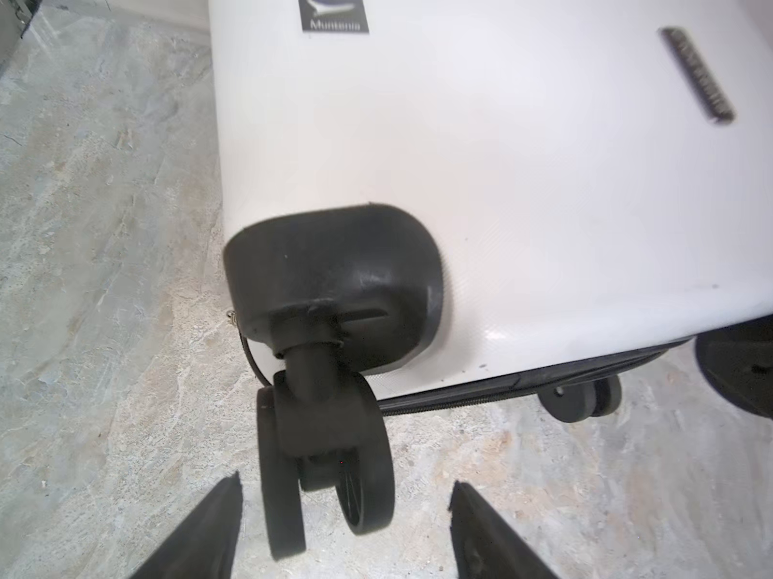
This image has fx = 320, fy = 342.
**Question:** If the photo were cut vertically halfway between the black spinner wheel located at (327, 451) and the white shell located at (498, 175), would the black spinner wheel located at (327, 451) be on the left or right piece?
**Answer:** Left.

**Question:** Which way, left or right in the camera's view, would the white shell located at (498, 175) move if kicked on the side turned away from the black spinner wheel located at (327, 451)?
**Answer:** Left.

